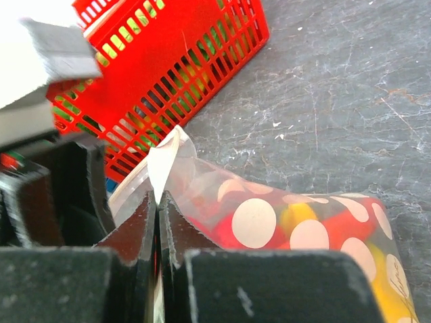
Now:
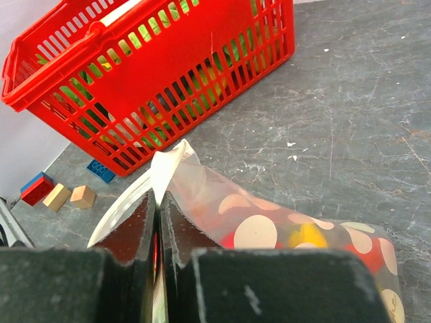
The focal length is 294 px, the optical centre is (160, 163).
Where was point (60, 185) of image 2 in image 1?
hidden
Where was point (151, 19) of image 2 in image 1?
[122, 28]
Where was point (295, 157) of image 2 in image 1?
[282, 136]
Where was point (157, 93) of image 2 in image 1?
[142, 97]
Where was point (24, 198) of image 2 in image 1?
hidden
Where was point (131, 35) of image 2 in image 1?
[105, 46]
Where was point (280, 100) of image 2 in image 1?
[262, 84]
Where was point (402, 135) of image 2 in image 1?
[381, 96]
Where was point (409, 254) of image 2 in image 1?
[400, 209]
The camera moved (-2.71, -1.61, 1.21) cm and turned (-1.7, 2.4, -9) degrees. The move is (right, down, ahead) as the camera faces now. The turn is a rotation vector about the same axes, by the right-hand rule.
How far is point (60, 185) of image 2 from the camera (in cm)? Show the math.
Same point in image 1: hidden, so can't triangulate
Depth ≈ 58.3 cm
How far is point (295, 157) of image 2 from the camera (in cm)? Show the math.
Same point in image 1: (282, 136)
Lens distortion: small
Corrected for the turn = (282, 136) rotated by (1.7, -2.4, 9) degrees = (271, 146)
Parallax in x = 271 − 295 = -24 px
Pixels from centre = 271 − 160 = 111 px
Depth = (focal length × move right − pixels from centre × move ahead) / parallax = (294 × (-2.71) − 111 × 1.21) / (-24) = (-796.74 − 134.31) / (-24) = -931.05 / (-24) = 38.8 cm
